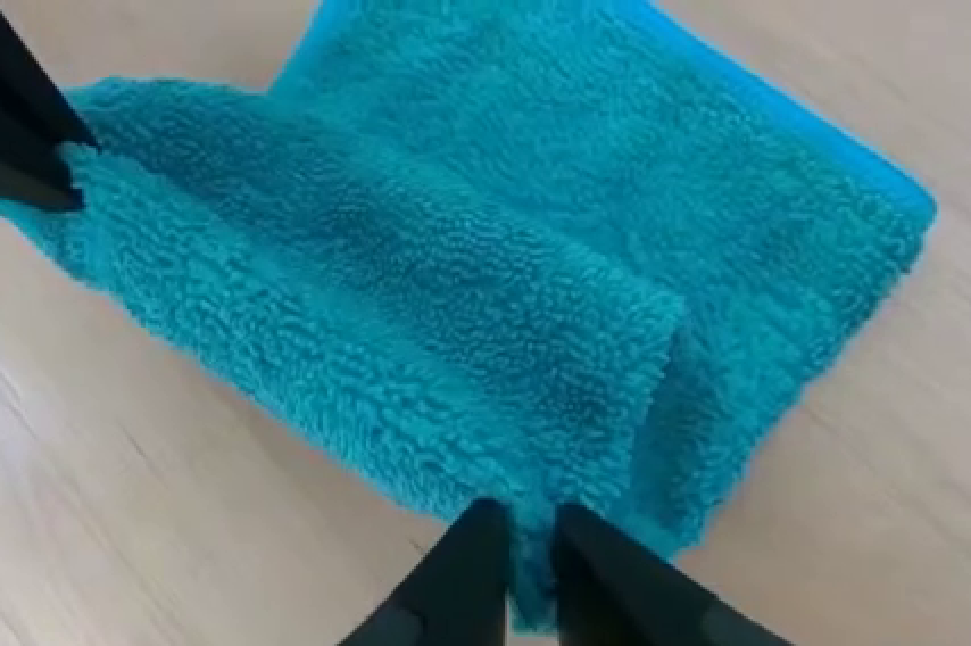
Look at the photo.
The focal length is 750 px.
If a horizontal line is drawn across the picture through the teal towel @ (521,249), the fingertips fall below it.
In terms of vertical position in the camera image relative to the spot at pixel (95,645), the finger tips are further up.
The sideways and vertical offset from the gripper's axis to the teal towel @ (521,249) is 0.1 inches to the left and 1.3 inches up.
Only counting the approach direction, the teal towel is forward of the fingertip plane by 2.0 inches.
